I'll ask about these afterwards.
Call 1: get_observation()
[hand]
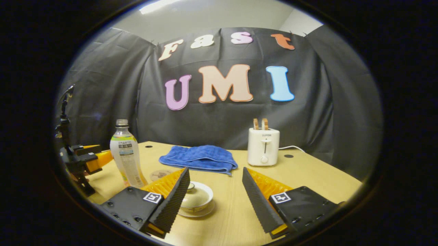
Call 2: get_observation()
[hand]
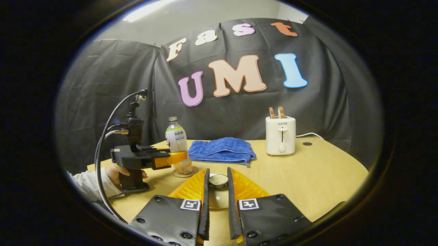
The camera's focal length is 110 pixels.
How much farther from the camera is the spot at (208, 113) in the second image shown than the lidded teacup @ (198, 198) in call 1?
0.695 m
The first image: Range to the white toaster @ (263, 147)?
0.383 m
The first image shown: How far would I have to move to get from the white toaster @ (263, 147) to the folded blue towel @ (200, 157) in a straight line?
0.245 m
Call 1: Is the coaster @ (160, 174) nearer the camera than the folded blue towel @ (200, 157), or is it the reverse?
The coaster
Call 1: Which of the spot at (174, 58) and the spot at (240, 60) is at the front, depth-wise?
The spot at (240, 60)
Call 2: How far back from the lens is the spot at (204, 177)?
0.114 m
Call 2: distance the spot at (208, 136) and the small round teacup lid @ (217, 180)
0.748 m
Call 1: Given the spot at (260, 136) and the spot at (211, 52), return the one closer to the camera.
The spot at (260, 136)
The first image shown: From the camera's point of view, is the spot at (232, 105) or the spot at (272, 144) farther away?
The spot at (232, 105)
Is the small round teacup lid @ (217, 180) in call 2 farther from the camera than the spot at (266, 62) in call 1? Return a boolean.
False
